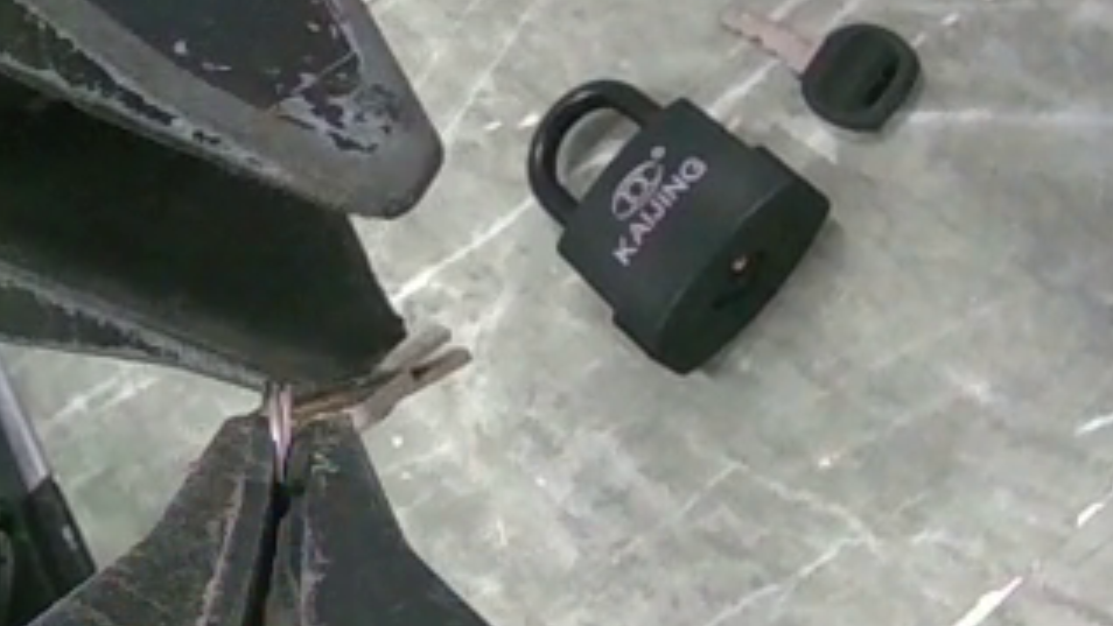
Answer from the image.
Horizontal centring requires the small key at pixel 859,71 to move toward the left.
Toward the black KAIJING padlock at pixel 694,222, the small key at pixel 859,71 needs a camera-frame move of 0.043 meters left, 0.038 meters down and 0.009 meters back.
